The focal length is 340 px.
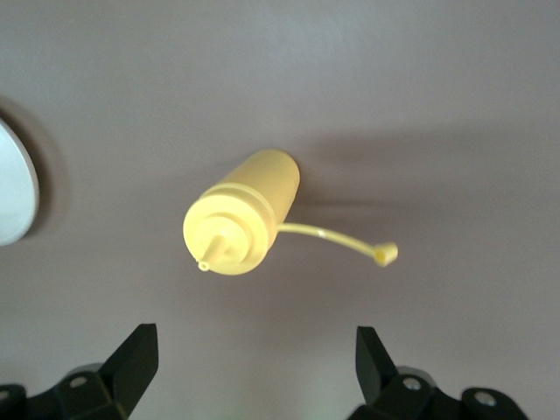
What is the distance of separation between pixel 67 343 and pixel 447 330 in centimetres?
57.1

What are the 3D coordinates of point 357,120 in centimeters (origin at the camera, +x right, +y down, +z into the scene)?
(7.8, -9.4, 34.9)

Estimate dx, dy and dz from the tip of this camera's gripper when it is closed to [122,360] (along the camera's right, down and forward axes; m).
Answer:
(-0.045, -0.008, -0.047)

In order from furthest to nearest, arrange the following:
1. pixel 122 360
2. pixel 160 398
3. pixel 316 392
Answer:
pixel 160 398, pixel 316 392, pixel 122 360

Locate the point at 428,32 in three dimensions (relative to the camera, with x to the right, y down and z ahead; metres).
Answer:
(0.135, -0.166, 0.311)

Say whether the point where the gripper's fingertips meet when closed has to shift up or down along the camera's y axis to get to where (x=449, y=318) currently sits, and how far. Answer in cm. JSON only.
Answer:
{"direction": "down", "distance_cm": 7.1}

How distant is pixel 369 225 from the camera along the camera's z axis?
0.39m

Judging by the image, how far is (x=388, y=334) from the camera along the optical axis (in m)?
0.43

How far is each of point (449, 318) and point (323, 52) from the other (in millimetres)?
341

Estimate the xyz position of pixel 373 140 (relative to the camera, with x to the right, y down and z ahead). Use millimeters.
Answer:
(95, -74, 354)

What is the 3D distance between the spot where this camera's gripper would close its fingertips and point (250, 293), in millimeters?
290

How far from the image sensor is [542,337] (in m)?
0.40

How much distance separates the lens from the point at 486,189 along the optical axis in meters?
0.35

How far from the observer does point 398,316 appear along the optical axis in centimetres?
42.2

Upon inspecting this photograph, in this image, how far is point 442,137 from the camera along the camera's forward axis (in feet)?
1.12

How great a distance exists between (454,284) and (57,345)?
1.988 feet

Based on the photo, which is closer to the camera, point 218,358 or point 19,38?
point 19,38

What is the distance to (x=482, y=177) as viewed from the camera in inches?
13.70

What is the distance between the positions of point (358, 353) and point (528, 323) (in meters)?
0.37

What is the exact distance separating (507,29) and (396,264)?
0.837 ft

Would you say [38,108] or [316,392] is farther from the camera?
[316,392]

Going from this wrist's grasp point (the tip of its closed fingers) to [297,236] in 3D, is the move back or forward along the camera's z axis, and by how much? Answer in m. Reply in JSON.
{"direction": "forward", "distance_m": 0.244}

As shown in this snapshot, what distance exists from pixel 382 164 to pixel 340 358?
0.889 feet

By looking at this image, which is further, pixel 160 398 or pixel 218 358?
pixel 160 398

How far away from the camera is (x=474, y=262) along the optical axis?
1.252 ft

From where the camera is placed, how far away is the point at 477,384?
17.27 inches

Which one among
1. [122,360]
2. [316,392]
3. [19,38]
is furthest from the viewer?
[316,392]
